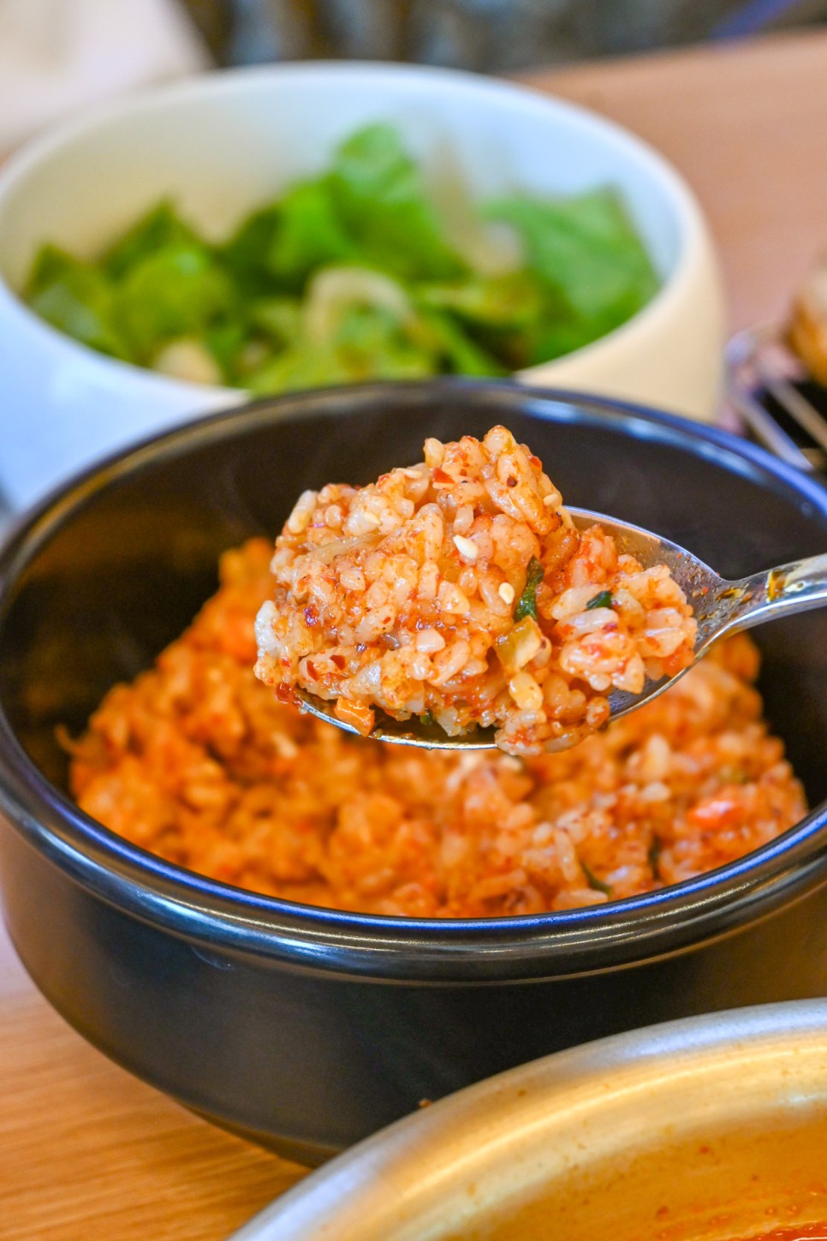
### Okay, the green lettuce leaf @ (584, 254) versus the kimchi fried rice @ (423, 803): which one's closer to the camera?
1. the kimchi fried rice
2. the green lettuce leaf
1. the kimchi fried rice

### How much distance lies between the lettuce @ (353, 283) and the kimchi fried rice @ (423, 803), point to point?
1. 15.6 cm
2. 62.6 cm
3. 24.8 cm
4. 39.4 cm
1. 15.6 cm

### Is the lettuce @ (353, 283) more than 90 cm from where the picture was taken?
1. No
2. Yes
1. No

